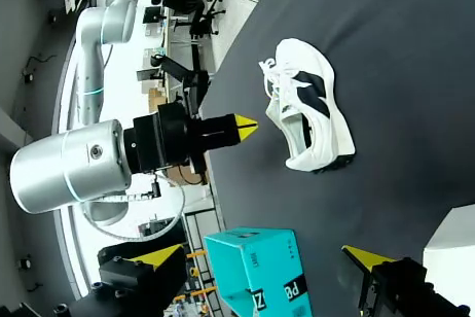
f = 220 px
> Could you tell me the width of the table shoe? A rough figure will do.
Roughly 5 in.
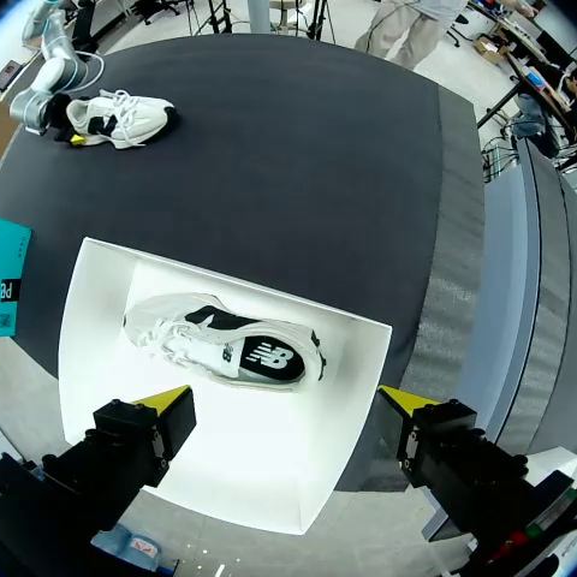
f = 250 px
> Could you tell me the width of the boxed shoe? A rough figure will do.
Roughly 3 in.
